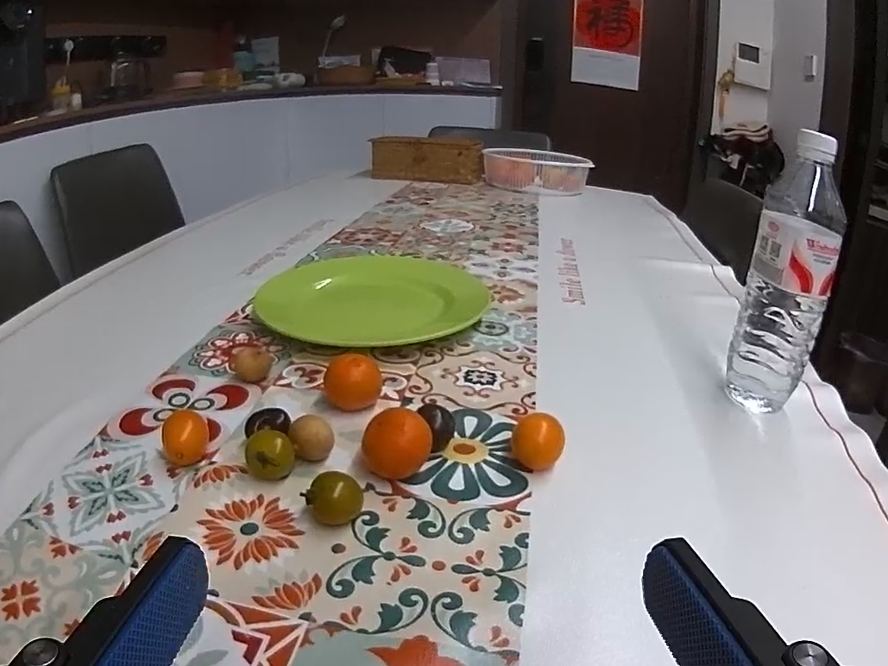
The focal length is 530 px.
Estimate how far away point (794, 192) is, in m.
0.30
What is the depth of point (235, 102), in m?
1.63
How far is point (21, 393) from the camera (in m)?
0.36
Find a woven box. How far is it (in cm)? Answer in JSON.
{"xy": [400, 160], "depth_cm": 116.8}
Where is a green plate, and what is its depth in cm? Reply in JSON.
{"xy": [362, 299], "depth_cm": 51.3}
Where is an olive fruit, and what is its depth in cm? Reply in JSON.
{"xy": [333, 494], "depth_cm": 25.7}
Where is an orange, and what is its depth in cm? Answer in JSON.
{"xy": [396, 443], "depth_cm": 28.2}
